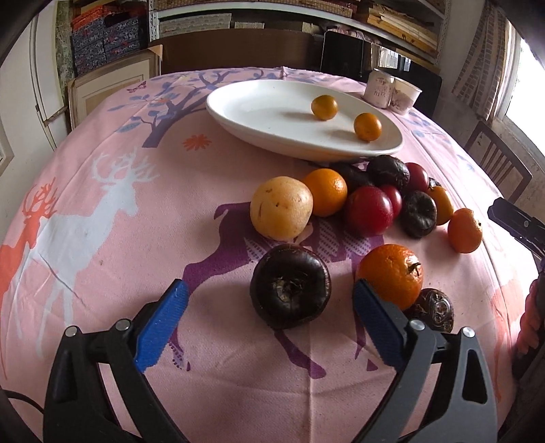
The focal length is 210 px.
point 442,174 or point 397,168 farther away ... point 442,174
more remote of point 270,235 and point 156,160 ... point 156,160
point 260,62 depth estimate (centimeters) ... 87.0
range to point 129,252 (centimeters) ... 12.7
